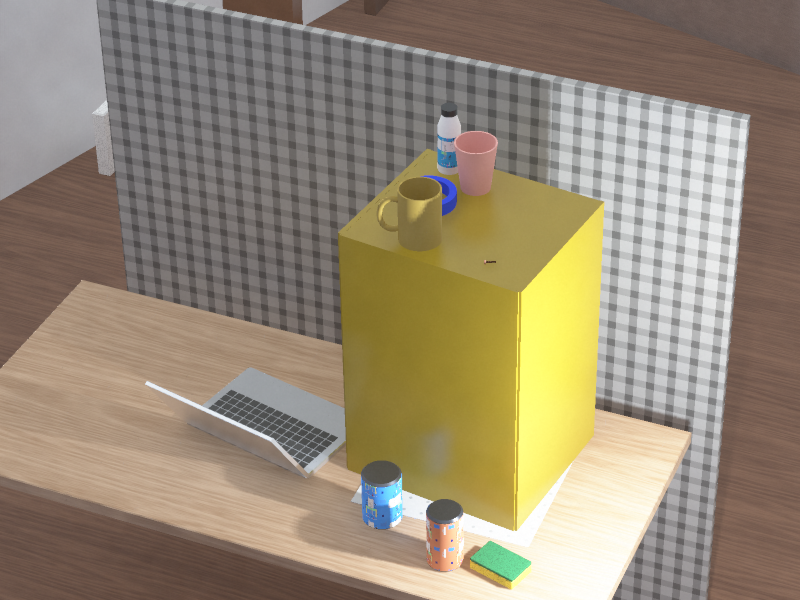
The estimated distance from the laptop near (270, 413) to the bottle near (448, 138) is 0.7 m.
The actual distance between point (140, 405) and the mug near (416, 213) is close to 0.9 m.
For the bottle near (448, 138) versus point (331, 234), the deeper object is point (331, 234).
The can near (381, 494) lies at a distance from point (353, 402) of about 0.2 m.
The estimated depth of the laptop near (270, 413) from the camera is 4.4 m.
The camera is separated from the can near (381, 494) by 4.1 m.
